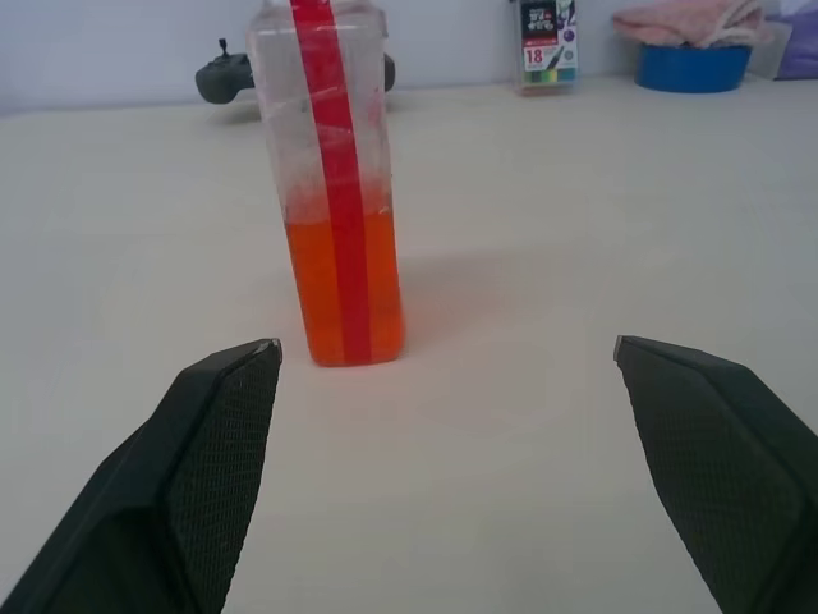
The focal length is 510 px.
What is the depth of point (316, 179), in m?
0.191
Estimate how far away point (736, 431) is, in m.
0.066
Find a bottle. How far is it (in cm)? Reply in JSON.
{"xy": [316, 50], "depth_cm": 16.9}
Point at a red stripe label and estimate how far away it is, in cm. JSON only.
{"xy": [330, 140], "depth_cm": 18.4}
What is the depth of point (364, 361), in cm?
22.3
